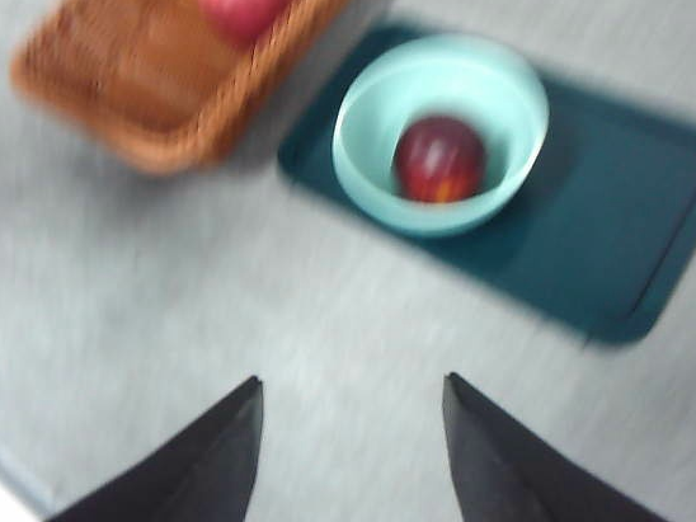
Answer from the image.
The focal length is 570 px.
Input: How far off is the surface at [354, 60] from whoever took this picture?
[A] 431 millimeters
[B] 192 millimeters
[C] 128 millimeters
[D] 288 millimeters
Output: A
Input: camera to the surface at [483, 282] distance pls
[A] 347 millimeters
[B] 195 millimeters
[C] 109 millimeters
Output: A
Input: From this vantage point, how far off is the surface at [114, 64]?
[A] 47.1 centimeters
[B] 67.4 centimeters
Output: A
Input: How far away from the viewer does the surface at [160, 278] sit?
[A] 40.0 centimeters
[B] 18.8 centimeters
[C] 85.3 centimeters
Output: A
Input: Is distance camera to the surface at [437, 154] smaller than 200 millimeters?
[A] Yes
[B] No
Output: B
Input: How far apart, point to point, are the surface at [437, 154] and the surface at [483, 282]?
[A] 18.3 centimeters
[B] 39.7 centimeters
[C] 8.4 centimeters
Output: C
